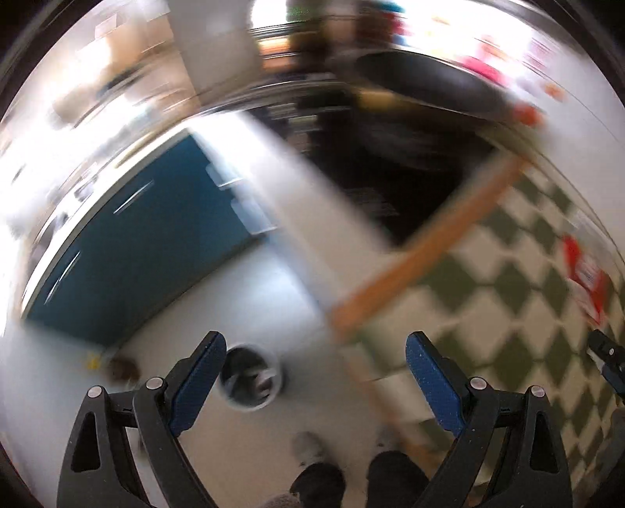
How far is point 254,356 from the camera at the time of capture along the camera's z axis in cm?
86.3

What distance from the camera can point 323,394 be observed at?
91.4 cm

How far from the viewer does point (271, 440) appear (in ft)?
2.75

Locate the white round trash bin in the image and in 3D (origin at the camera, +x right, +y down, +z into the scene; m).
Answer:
(251, 381), at (-0.248, 0.456, 0.840)

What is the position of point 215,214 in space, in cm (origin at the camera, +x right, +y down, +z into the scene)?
(-43.5, -22.3, 97.3)

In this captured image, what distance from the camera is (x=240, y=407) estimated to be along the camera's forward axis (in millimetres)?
704

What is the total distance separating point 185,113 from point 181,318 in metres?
1.02

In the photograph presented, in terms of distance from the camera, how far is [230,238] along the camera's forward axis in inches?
45.06

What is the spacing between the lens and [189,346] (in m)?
1.08

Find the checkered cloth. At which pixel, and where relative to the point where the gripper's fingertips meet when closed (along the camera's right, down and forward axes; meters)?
[508, 297], offset (0.272, 0.010, 0.121)

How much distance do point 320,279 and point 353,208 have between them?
0.412ft

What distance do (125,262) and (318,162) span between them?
3.049 feet

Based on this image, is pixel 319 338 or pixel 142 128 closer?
pixel 142 128

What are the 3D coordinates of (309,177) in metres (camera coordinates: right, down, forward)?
(-0.009, -0.153, 0.398)

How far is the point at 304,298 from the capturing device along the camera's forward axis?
3.666ft

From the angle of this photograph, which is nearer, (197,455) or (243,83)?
(243,83)

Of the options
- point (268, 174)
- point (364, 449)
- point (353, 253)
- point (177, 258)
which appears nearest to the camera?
point (353, 253)

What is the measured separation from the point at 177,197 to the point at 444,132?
0.88 meters

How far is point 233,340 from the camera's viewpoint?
106.8 cm
